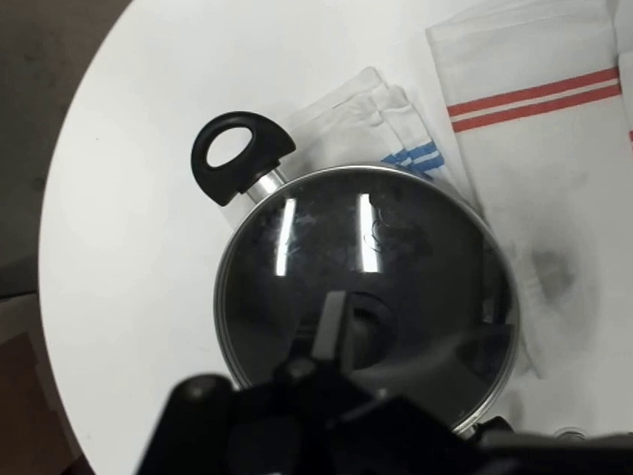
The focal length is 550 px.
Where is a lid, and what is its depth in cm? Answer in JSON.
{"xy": [361, 232], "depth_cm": 42.6}
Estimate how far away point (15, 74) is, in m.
1.357
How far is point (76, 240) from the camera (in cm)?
57.1
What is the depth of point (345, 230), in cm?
42.7
